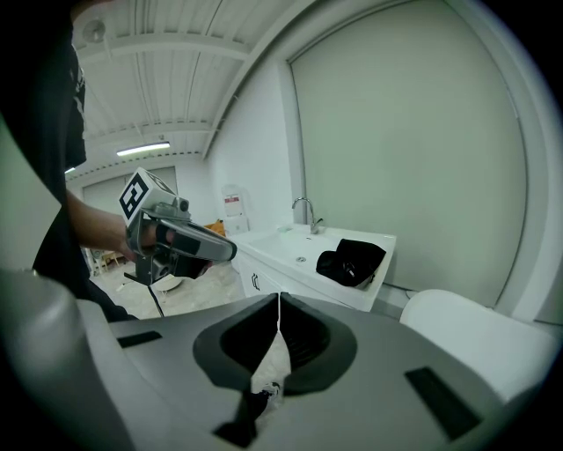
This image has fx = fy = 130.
Operator: camera to point [191, 155] distance pls
Use centimetres.
Robot: Maybe 351 cm.
Operator: Depth estimate for point [261, 167], please. Use centimetres.
Robot: Roughly 134 cm.
Operator: Seen from the camera, which is farther off, point [216, 284] or point [333, 185]?
Robot: Point [216, 284] is the farther one.
Operator: How far does point [278, 244] lie from the point of view of this shot, in centimetres?
Robot: Somewhere near 106 cm.
Operator: Can you see whether point [240, 267] or point [209, 154] is farther from the camera?
Robot: The farther one is point [209, 154].
